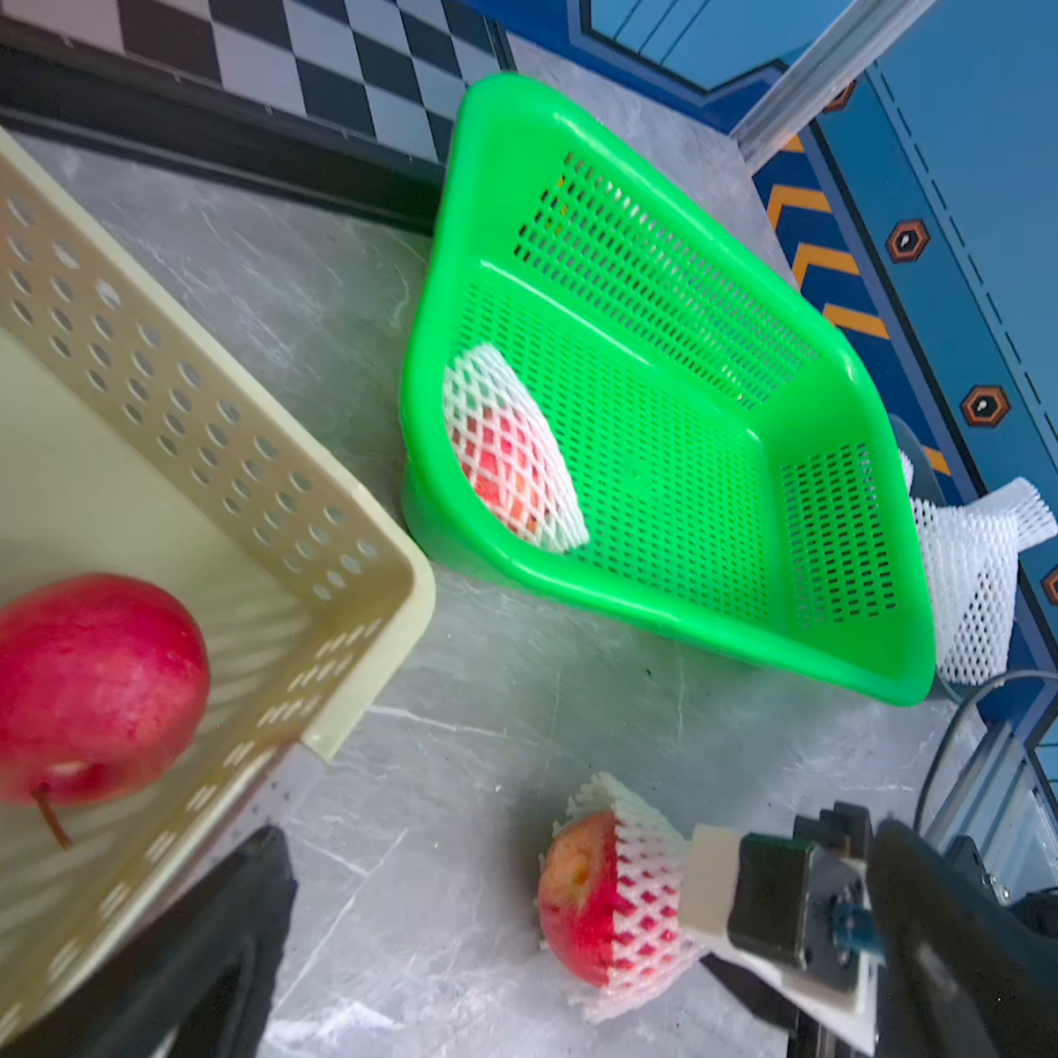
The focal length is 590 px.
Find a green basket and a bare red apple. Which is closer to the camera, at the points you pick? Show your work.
Green basket: at (705, 394), depth ≈ 48.2 cm
Bare red apple: at (77, 689), depth ≈ 15.3 cm
Compare the depths: 15.3 < 48.2
Closer to the camera: bare red apple
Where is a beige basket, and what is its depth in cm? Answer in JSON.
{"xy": [77, 443], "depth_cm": 21.7}
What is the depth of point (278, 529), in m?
0.219
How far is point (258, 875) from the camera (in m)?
0.082
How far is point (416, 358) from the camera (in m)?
0.207
